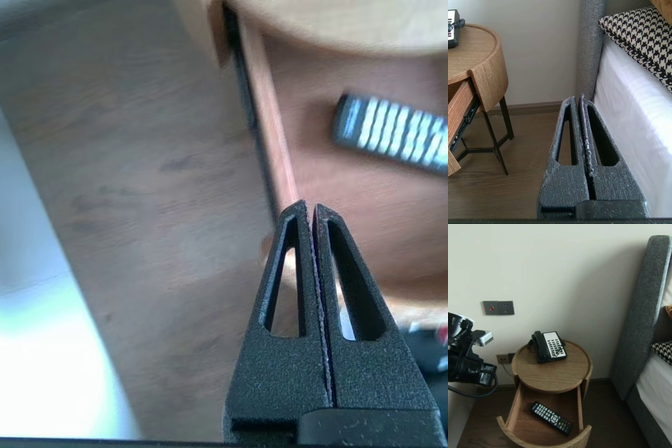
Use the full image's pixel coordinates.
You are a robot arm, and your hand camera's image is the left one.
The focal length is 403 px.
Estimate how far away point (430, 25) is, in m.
0.317
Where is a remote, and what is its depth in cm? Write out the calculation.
Pixel: (423, 139)
Opposite edges: (416, 165), (430, 113)
Apparent size = √((430 - 416)² + (165 - 113)²) = 54 px
True size ≈ 5.3 cm
Depth = focal length · true size / apparent size = 403 · 5.3 / 54 = 39.6 cm
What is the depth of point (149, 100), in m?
0.881
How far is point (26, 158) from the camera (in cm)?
88.0
